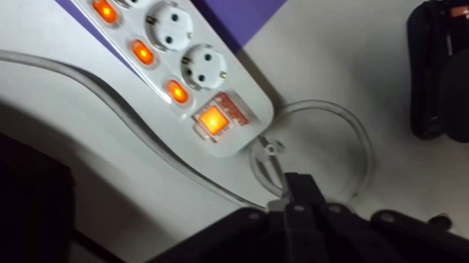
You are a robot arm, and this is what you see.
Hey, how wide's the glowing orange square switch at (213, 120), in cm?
~2.1 centimetres
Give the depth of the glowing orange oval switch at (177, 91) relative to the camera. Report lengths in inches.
~11.0 inches
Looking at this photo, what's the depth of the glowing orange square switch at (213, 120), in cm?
~28.8 centimetres
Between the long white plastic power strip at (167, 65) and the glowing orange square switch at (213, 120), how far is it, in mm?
~61 millimetres
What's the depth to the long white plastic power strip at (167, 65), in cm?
~27.5 centimetres
